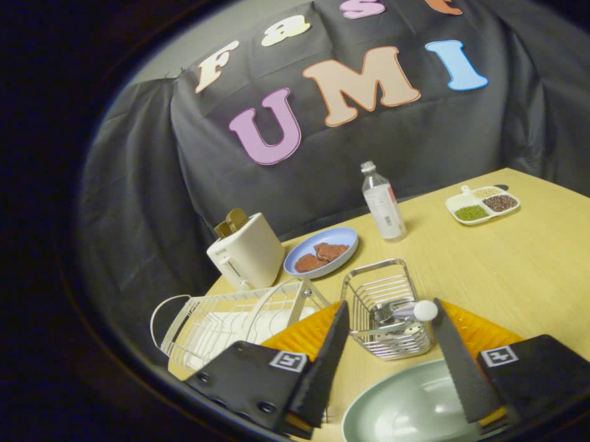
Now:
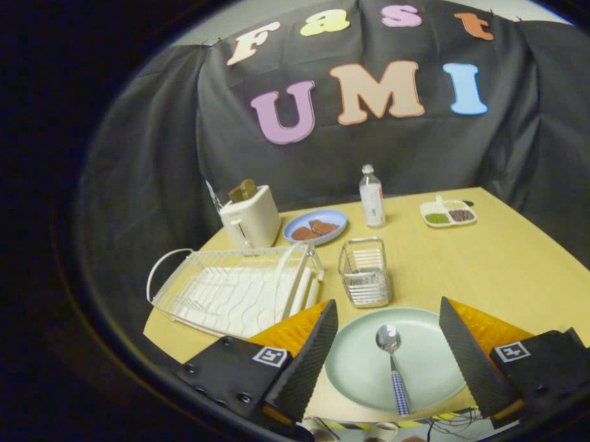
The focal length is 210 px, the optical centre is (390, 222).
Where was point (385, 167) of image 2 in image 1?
[395, 167]
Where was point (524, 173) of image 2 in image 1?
[548, 145]
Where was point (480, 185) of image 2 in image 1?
[506, 165]
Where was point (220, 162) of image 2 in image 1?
[214, 195]
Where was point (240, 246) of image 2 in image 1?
[238, 287]
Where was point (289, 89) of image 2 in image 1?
[264, 102]
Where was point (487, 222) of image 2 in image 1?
[532, 206]
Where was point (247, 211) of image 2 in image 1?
[235, 246]
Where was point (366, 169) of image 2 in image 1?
[366, 168]
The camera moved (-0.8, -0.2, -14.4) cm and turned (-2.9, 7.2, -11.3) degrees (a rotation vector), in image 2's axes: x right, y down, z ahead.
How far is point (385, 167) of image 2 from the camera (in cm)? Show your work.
Match in image 1: (395, 167)
Lens distortion: too large to triangulate
Depth ≈ 85.1 cm
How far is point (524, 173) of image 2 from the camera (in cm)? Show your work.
Match in image 1: (548, 145)
Lens distortion: too large to triangulate
Depth ≈ 85.7 cm
